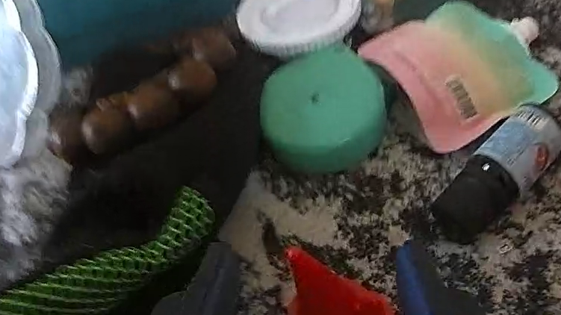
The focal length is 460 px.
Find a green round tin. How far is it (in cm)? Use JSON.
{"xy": [324, 110], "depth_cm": 18.7}
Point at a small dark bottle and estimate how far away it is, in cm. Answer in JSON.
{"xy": [500, 173], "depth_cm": 15.4}
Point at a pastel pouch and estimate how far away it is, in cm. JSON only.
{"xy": [466, 72], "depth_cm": 19.0}
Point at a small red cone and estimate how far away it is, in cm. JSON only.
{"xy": [339, 307], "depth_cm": 13.3}
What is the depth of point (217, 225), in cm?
16.4
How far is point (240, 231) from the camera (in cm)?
17.7
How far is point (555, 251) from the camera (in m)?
0.149
